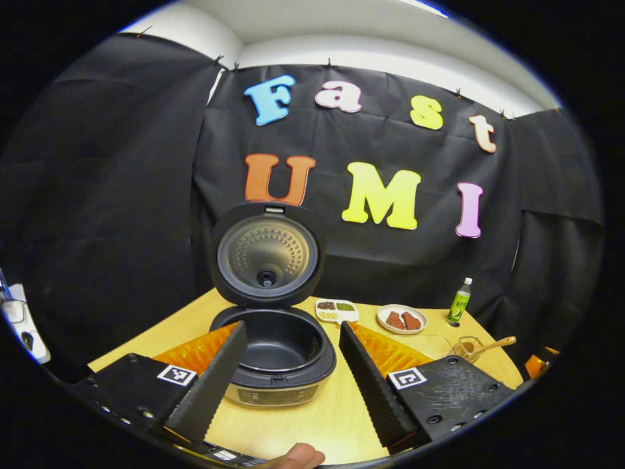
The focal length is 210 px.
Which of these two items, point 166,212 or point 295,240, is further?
point 166,212

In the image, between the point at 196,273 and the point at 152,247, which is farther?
the point at 196,273

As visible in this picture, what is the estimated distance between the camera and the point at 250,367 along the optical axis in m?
0.23

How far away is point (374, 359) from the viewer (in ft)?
0.29

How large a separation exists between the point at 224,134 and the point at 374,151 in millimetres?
700

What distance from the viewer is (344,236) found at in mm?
866

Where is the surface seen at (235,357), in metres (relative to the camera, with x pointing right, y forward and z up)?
(-0.049, 0.105, -0.091)

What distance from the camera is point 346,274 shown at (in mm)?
879

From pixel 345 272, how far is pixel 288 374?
2.189ft

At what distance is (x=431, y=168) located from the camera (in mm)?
773

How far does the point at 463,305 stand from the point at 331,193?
28.75 inches

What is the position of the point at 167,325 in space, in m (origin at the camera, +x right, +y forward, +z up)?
(-0.421, 0.444, -0.302)

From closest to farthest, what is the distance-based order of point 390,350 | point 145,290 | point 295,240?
point 390,350
point 295,240
point 145,290

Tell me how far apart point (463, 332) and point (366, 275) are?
50.9 centimetres

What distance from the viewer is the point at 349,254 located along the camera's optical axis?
87.3 cm

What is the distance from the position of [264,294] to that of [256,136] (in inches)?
31.61

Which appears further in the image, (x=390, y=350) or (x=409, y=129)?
(x=409, y=129)

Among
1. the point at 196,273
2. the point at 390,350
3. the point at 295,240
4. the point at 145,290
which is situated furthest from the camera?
the point at 196,273

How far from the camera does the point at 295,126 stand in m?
0.83

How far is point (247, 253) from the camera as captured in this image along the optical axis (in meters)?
0.41

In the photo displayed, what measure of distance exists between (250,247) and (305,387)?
31.3cm

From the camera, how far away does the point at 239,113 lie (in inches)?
32.38

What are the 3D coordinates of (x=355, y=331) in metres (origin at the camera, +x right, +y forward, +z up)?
(0.030, 0.126, -0.075)
